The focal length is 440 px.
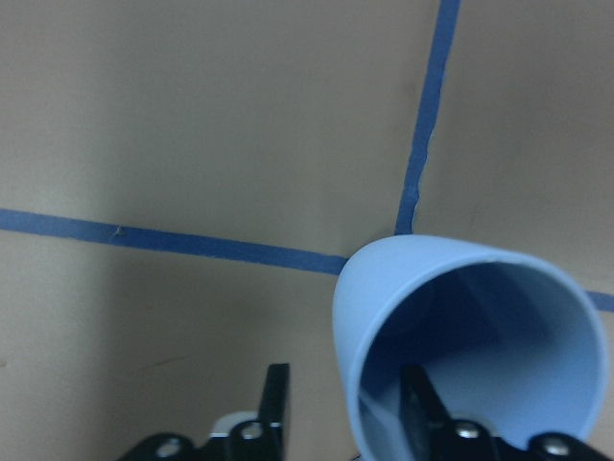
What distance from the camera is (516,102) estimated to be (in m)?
0.22

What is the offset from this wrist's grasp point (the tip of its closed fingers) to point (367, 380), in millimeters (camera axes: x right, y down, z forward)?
(12, 6, 30)

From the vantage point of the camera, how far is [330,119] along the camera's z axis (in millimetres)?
216

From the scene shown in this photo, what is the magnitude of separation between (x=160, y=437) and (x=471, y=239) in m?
0.18

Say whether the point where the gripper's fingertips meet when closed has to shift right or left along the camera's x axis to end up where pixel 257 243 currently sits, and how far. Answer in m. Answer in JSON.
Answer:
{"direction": "left", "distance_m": 0.038}

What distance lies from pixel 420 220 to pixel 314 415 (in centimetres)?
11.8

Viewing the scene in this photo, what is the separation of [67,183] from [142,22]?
8.2 cm

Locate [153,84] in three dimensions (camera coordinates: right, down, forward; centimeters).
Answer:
(-7.2, -6.9, 20.7)

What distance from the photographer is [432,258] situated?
0.12 metres

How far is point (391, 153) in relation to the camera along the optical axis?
222 mm

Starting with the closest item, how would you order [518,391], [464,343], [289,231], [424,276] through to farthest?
[424,276]
[518,391]
[464,343]
[289,231]

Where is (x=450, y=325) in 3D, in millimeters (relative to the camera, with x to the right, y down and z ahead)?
(68, 45, 215)

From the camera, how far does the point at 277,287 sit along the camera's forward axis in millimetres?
227

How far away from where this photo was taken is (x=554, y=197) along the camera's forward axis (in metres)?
0.23

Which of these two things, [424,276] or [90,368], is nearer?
[424,276]

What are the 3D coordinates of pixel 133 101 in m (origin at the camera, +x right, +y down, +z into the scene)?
(-0.082, -0.061, 0.207)

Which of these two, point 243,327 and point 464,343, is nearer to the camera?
point 464,343

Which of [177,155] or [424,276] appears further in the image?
[177,155]

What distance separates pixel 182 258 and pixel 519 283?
0.15 meters

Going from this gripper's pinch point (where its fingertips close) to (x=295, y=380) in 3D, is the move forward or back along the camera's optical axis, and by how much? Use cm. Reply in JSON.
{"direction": "forward", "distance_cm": 7.5}

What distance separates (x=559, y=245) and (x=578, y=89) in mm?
80

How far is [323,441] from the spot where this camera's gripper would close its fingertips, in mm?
99

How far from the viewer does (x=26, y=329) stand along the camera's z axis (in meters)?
0.22

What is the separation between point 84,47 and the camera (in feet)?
0.66

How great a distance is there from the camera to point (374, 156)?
221 millimetres

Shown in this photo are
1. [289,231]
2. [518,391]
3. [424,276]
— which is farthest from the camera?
[289,231]
